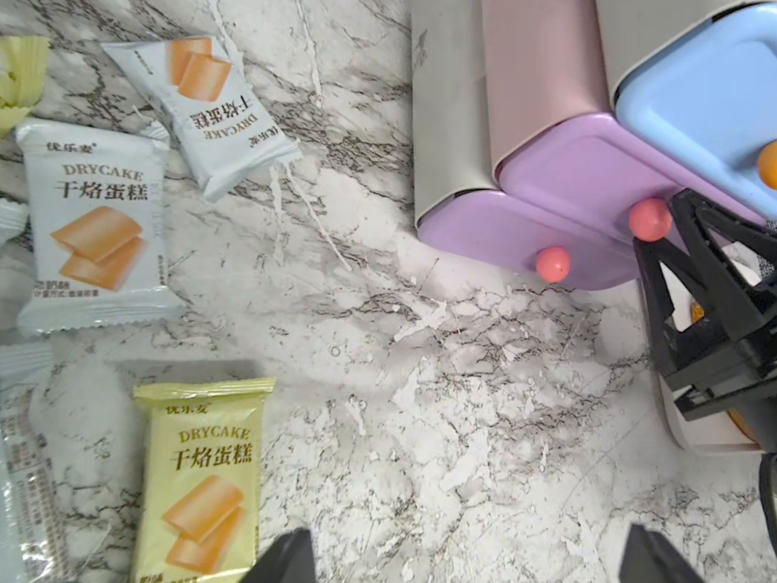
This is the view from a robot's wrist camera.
Query: In image pixel coordinates, with x growing rightward, does the marble seen at <469, 454> have a larger x value than the yellow-green packet seen at <196, 544>?
Result: yes
Query: Suppose the yellow-green packet seen at <196, 544> were placed in the marble seen at <469, 454>'s spot. Would it appear larger in the camera image than it does now?
Result: no
Query: Suppose the image is cut in two down the middle and only the right piece is saved. Is the yellow-green packet seen at <196, 544> in the saved piece?
Result: no
Query: Dragging both straight at the camera, does the yellow-green packet seen at <196, 544> reach it before the marble seen at <469, 454>?
Result: yes
